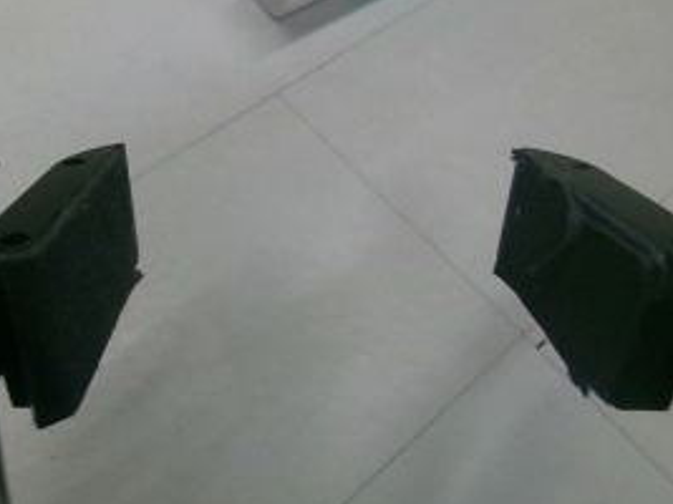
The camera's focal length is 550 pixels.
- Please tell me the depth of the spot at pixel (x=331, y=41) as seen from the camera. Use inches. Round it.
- around 7 inches
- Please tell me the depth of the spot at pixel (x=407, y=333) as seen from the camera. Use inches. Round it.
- around 5 inches
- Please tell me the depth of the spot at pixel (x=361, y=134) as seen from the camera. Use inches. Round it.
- around 6 inches
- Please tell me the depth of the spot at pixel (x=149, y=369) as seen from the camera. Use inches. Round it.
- around 5 inches
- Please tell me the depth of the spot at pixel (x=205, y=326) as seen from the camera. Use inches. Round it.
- around 5 inches
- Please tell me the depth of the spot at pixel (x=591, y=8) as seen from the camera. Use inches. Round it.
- around 7 inches
